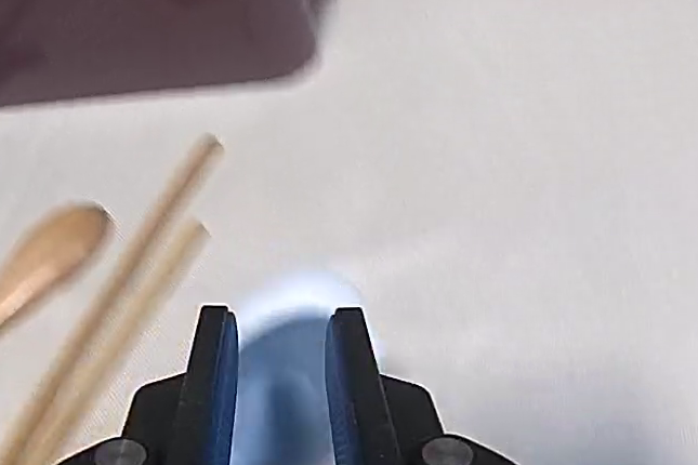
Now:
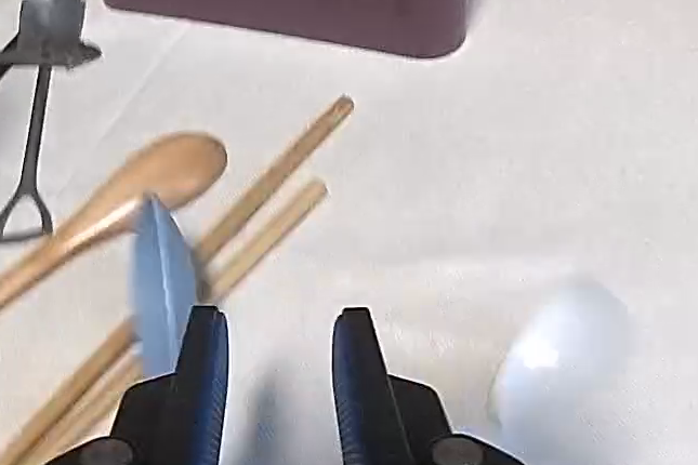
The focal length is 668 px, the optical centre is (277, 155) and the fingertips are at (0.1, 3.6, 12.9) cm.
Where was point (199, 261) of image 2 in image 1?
[98, 324]
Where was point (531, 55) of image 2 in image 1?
[386, 51]
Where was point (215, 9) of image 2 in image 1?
[83, 85]
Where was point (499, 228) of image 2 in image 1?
[379, 225]
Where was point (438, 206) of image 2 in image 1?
[316, 218]
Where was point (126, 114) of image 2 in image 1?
[14, 203]
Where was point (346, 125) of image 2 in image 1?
[217, 164]
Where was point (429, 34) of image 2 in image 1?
[278, 56]
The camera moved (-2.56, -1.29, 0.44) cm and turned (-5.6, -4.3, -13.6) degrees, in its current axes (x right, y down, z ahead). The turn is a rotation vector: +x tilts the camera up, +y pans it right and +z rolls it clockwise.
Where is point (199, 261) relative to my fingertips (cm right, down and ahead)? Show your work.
Match in image 1: (98, 324)
Lens distortion: too large to triangulate
Estimated depth ≈ 20.4 cm
Right of the camera = (x − centre x) × depth ÷ focal length = (199 − 277) × 20.4 ÷ 668 = -2.4 cm
Down from the camera = (y − centre y) × depth ÷ focal length = (261 − 155) × 20.4 ÷ 668 = 3.2 cm
Offset = (right, down, depth) − fingertips = (-2.4, 3.2, 20.4) − (0.1, 3.6, 12.9) = (-2.5, -0.4, 7.5) cm
Would the fingertips close on that exact spot? no
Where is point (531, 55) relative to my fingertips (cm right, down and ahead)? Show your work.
Match in image 1: (386, 51)
Lens distortion: too large to triangulate
Estimated depth ≈ 24.6 cm
Right of the camera ≈ 9.9 cm
Down from the camera ≈ -3.9 cm
Offset = (right, down, depth) − fingertips = (9.9, -3.9, 24.6) − (0.1, 3.6, 12.9) = (9.8, -7.5, 11.7) cm
Would the fingertips close on that exact spot? no
